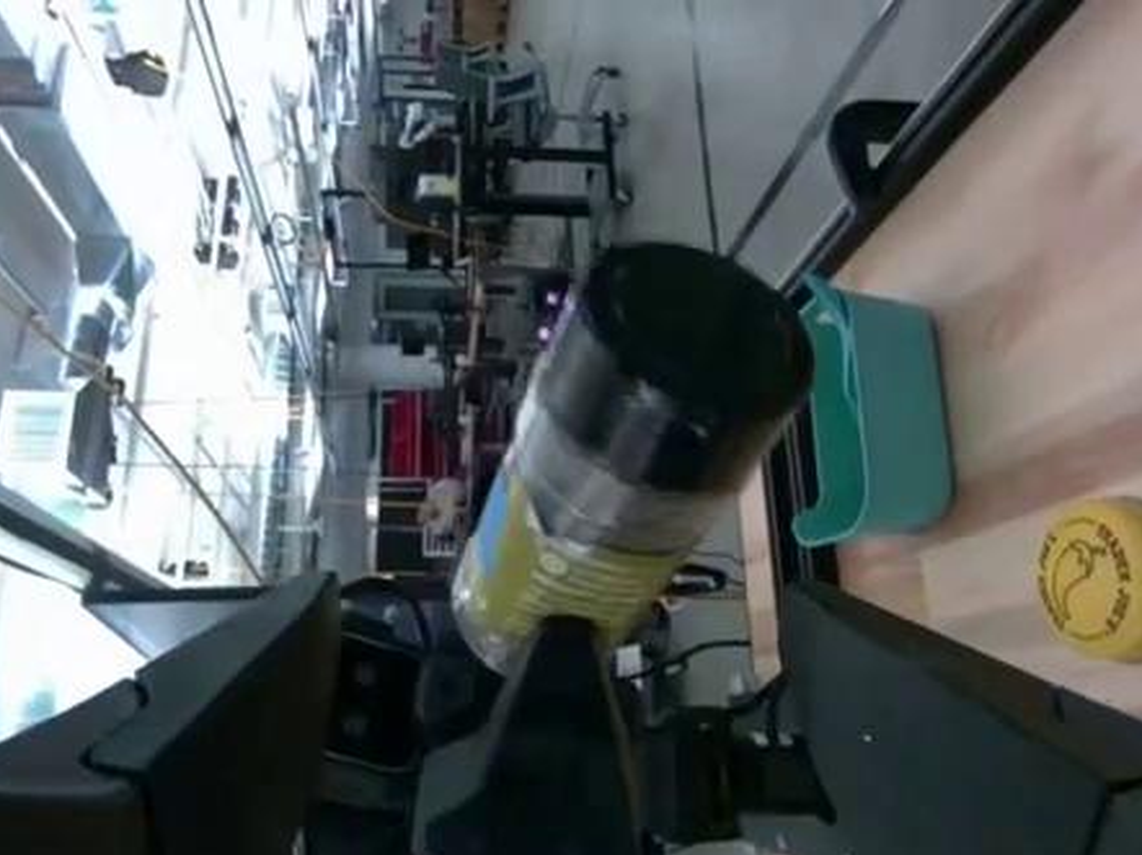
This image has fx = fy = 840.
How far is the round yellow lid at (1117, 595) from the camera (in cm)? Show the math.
Real size ~ 4.7 cm
Opposite edges: (1117, 499), (1117, 659)
Size in the image = 659 - 499 = 160 px
Distance = focal length * real size / size in the image = 840 * 4.7 / 160 = 24.7 cm
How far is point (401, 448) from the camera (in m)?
4.723
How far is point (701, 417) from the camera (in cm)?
12.9
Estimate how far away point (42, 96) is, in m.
3.528
